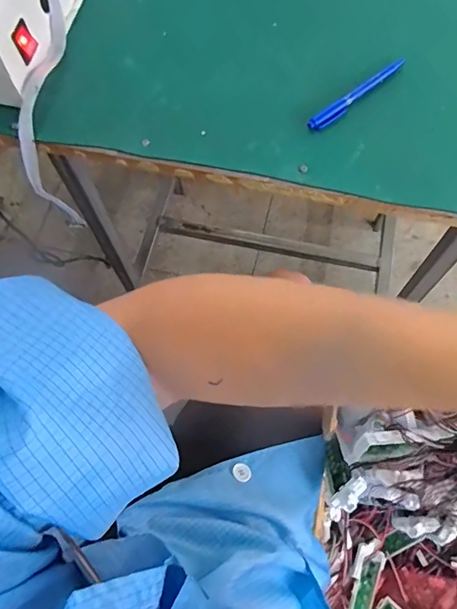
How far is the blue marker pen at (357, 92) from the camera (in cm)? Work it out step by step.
Edge pixels: (308, 129), (404, 63)
Actual size across the line of sight: about 11.5 cm
Size in the image = sqrt((404 - 308)^2 + (129 - 63)^2) = 116 px
Focal length: about 460 px
Depth = focal length * actual size / size in the image = 460 * 11.5 / 116 = 45.6 cm
